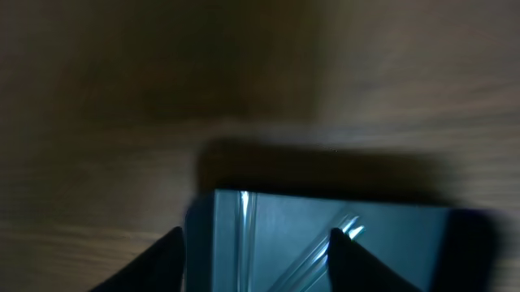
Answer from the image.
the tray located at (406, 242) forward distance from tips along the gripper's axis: 0.083 m
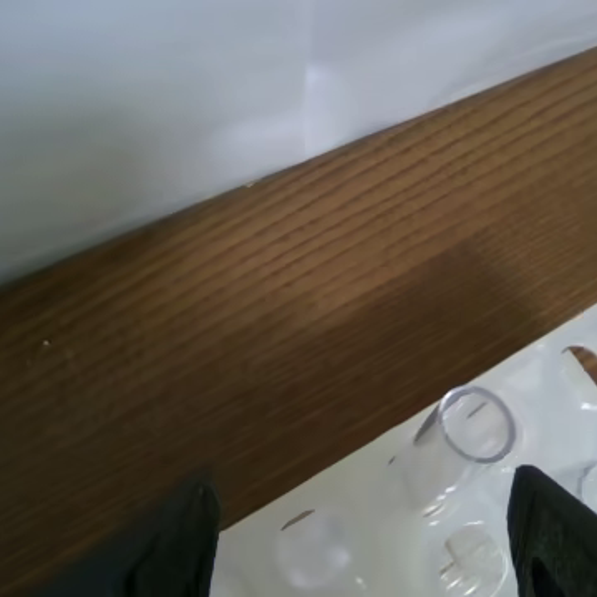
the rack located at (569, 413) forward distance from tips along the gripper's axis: 0.050 m
